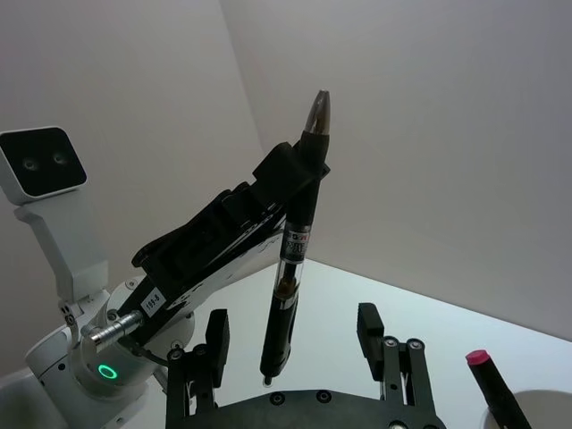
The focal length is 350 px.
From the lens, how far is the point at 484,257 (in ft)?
1.55

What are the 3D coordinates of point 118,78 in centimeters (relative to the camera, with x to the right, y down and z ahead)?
(-30.1, -25.0, 63.8)

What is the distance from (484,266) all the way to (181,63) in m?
0.64

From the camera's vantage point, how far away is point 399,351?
5.54 inches

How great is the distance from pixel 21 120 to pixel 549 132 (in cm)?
73.7

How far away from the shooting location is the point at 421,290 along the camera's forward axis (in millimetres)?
592

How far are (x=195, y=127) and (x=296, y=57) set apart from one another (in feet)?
0.82

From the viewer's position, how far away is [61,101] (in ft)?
1.96

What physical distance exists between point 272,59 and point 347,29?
0.21 meters

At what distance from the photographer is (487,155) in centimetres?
41.7

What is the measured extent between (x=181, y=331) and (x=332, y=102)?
1.544 ft

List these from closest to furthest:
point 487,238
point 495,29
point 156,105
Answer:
point 495,29 < point 487,238 < point 156,105

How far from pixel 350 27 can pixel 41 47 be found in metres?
0.50

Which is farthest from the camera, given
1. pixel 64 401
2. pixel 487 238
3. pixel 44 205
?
pixel 487 238

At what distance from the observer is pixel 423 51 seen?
1.417 ft

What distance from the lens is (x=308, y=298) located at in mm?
693

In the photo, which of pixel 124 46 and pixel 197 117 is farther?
pixel 197 117

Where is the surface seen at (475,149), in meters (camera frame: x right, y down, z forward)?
(0.235, -0.080, 0.427)

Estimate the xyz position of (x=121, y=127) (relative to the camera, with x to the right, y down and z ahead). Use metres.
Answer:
(-0.302, -0.164, 0.655)

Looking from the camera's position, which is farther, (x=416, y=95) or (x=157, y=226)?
(x=157, y=226)

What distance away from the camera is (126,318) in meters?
0.20

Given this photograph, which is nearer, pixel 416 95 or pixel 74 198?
pixel 74 198

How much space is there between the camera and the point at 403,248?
591 mm
